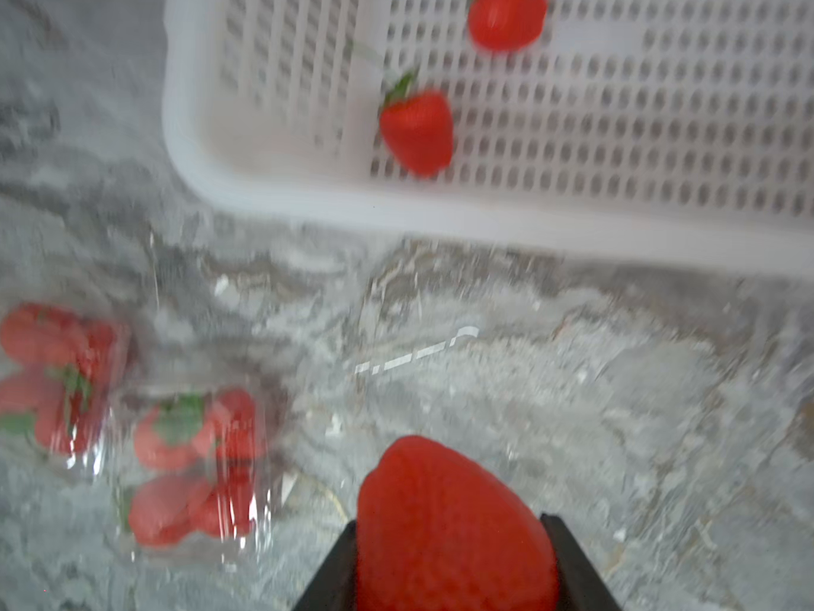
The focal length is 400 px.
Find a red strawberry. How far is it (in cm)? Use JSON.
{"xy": [458, 575], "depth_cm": 6.6}
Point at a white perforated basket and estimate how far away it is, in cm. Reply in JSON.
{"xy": [762, 118], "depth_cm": 22.9}
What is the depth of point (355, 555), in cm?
7.4
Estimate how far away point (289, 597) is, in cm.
25.7
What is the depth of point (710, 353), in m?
0.228
